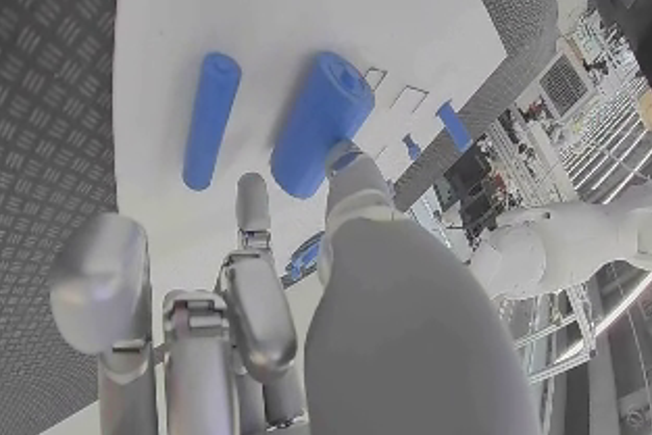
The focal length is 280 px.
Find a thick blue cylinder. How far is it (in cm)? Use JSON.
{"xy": [217, 73], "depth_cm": 8.4}
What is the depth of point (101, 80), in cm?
7.1
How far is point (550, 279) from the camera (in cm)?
33.6
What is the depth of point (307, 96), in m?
0.119
